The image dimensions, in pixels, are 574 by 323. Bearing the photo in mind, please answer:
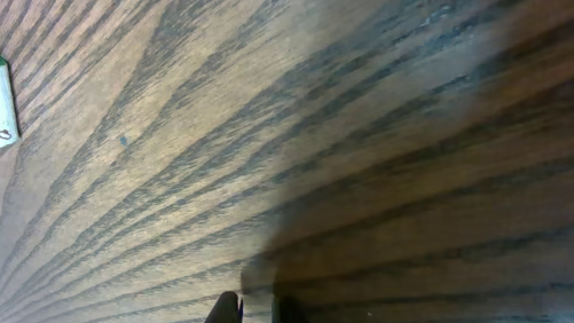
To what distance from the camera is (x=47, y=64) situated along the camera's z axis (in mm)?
104

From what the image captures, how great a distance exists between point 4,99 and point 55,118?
0.02m

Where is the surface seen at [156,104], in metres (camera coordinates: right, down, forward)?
(-0.032, -0.014, 0.089)

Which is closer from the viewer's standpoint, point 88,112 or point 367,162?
point 367,162

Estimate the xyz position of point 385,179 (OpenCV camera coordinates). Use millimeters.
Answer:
(17, 3, 67)

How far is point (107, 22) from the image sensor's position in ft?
0.28

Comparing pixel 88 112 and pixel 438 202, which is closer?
pixel 438 202

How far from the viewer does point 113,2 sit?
8.2 cm

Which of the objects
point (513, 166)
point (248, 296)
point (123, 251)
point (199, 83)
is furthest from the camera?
point (123, 251)

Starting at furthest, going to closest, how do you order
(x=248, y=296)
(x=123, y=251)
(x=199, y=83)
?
(x=123, y=251)
(x=248, y=296)
(x=199, y=83)

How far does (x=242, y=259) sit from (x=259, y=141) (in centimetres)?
3.5

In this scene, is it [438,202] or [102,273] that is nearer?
[438,202]

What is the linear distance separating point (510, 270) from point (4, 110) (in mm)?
147

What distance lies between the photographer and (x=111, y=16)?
0.08m

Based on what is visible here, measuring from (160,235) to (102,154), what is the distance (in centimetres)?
3.0

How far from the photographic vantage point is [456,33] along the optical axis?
0.175ft

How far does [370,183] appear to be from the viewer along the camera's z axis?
0.227 feet

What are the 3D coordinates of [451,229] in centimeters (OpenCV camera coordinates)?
(2.8, 1.2, 6.5)

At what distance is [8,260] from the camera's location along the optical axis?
0.653 feet

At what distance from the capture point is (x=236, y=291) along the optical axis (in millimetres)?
103

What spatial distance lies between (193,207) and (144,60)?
0.127ft

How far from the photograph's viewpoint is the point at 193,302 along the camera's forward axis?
11.7cm

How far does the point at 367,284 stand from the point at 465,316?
0.02 m
